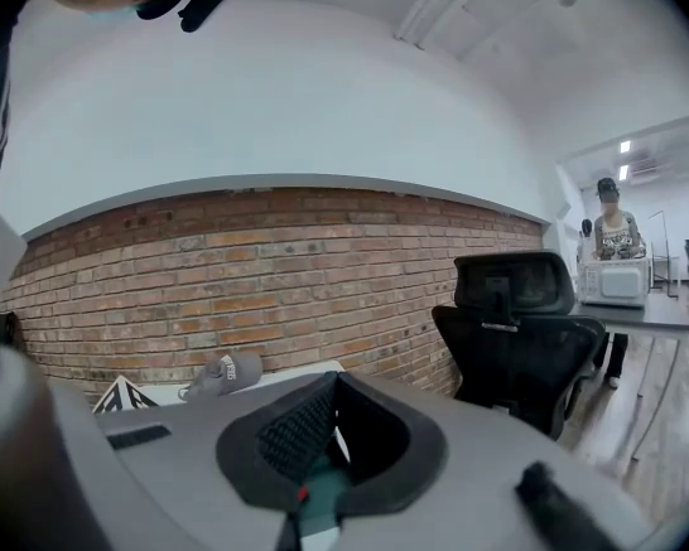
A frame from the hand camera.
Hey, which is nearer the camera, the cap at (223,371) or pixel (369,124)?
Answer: The cap at (223,371)
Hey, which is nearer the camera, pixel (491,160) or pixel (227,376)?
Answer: Pixel (227,376)
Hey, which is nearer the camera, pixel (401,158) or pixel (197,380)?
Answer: Pixel (197,380)
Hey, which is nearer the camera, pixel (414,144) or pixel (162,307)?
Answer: Pixel (162,307)
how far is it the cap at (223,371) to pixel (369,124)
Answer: ~105.7cm
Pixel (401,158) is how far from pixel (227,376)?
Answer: ~103.0cm
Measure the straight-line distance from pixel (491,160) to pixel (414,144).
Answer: ~76.5cm
